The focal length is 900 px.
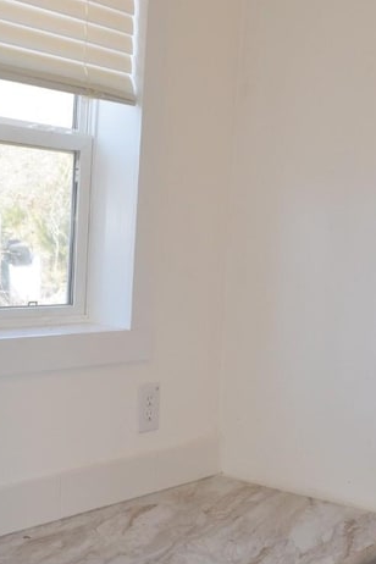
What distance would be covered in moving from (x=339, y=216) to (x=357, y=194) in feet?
0.25

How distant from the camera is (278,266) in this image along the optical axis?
2508mm

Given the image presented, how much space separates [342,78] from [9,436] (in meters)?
1.24

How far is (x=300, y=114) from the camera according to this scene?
246 centimetres

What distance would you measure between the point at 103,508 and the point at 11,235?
0.71 metres

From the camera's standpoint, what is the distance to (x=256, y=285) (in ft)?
8.39

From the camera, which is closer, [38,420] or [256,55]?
[38,420]

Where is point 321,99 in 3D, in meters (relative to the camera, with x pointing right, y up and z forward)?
(0.36, 0.49, 2.43)

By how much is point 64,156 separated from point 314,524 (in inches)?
43.8

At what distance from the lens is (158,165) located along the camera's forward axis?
2.36 metres

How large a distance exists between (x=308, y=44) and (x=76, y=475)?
1284 millimetres

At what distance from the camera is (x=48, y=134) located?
2237mm

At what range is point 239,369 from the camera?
2586 millimetres

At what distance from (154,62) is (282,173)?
463 mm

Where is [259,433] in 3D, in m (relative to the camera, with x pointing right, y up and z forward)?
(0.20, -0.43, 2.54)

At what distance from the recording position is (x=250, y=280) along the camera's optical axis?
2570 mm

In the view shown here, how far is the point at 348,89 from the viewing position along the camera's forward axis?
2.38 m

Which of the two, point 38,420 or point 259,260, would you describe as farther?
point 259,260

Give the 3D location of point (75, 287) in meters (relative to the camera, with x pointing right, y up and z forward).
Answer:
(-0.29, -0.02, 2.34)

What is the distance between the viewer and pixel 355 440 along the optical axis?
235 centimetres
